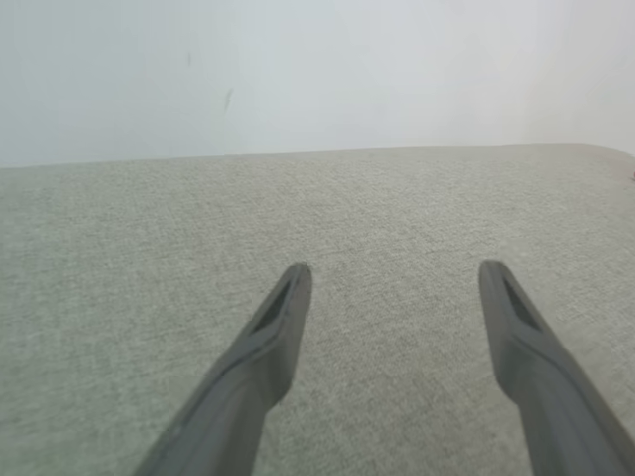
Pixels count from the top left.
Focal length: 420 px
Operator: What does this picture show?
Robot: Two dark gripper fingers reach over a mostly bare, speckled grey-green surface, with a plain pale background behind it.
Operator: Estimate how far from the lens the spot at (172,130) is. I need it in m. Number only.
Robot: 0.434
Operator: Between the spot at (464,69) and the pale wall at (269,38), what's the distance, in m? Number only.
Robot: 0.265
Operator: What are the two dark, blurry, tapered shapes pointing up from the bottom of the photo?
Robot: They are the fingers of the gripper.
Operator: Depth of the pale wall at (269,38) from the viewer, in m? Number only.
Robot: 0.430
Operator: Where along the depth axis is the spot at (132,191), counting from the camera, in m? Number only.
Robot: 0.198
